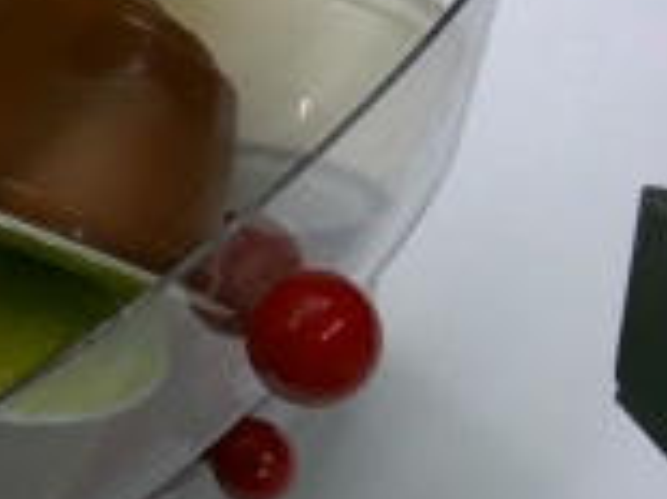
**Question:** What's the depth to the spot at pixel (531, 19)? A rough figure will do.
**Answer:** 34 centimetres

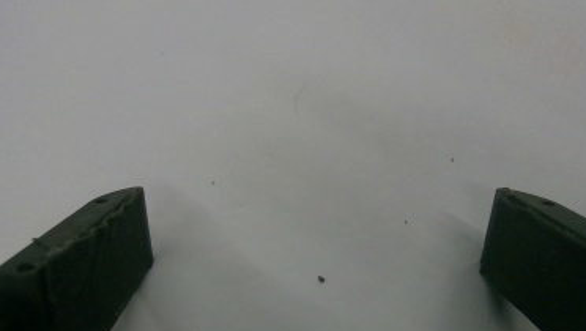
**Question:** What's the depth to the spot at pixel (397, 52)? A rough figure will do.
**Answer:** 13 centimetres

